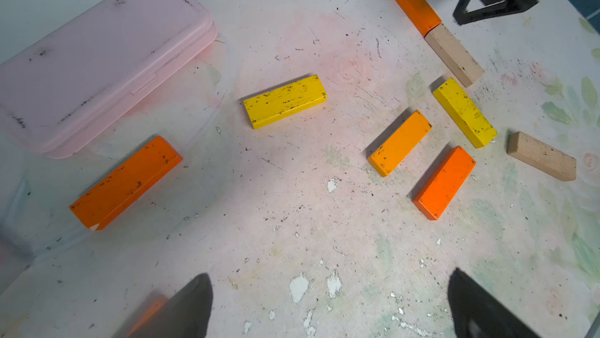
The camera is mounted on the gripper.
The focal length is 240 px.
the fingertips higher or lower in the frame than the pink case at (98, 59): lower
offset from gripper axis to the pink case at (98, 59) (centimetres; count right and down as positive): (-21.8, -4.8)
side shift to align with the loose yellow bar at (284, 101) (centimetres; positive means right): -5.0
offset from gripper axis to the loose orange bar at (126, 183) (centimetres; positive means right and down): (-18.6, 4.5)
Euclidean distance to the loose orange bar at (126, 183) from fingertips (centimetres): 22.4
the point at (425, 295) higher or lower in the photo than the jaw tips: lower
